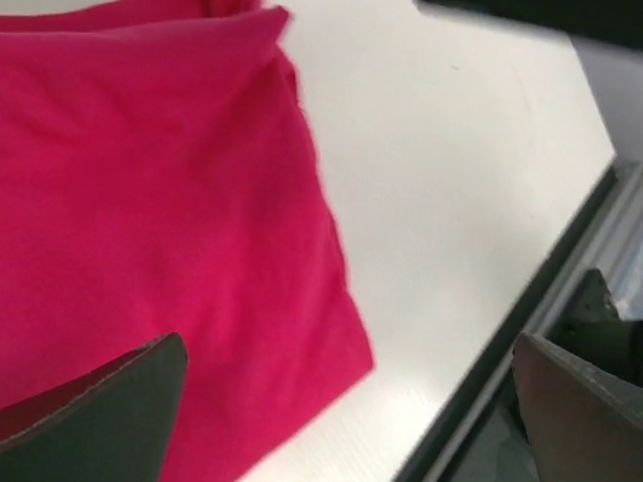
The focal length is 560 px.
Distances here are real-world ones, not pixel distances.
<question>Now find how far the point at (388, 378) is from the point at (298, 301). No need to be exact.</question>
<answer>0.10 metres</answer>
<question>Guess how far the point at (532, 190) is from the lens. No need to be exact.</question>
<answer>0.49 metres</answer>
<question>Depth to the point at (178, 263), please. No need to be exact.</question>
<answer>0.24 metres</answer>
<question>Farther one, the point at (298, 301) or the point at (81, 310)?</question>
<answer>the point at (298, 301)</answer>
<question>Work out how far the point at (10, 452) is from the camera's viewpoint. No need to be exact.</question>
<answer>0.07 metres</answer>
